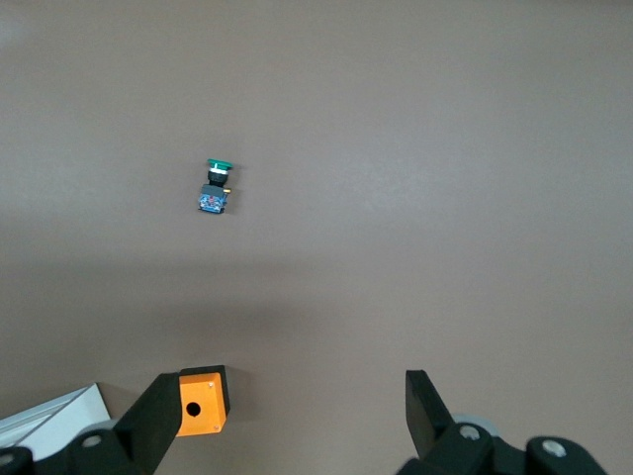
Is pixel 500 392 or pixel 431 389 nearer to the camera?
pixel 431 389

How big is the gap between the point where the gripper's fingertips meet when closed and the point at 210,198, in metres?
0.449

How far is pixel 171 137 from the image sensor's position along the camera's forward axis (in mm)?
593

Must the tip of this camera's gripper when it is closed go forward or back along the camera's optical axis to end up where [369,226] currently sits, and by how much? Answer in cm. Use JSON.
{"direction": "forward", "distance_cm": 43.7}

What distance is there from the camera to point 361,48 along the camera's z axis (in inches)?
22.92

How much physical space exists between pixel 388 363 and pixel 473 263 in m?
0.209

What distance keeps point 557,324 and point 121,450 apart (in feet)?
2.210

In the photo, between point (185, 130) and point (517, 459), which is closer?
point (517, 459)

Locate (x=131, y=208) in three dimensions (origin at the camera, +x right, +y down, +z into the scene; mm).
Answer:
(-296, -49, 601)

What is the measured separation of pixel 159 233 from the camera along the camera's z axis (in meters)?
0.604

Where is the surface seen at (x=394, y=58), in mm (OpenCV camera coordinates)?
(115, -276, 583)

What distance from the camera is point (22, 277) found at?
607 mm

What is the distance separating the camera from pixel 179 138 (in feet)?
1.947

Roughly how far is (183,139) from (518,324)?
1.989 ft

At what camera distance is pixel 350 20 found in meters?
0.580

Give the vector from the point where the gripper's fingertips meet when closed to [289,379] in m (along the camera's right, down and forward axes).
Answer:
(-0.037, 0.168, 0.455)

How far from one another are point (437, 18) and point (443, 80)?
0.094m

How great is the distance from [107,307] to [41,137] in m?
0.286

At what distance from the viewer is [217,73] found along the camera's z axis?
58.7 cm

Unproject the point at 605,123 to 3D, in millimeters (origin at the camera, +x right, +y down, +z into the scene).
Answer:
(444, -179, 587)

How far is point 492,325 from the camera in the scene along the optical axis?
0.610 m

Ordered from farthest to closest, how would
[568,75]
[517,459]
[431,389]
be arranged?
[568,75], [431,389], [517,459]

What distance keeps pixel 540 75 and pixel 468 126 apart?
13.4cm

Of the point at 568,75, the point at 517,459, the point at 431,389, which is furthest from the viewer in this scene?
the point at 568,75

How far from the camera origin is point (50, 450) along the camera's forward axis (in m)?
0.482

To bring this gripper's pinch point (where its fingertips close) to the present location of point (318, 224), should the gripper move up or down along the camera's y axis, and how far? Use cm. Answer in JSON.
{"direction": "up", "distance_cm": 8.3}

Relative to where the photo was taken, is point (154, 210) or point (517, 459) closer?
point (517, 459)
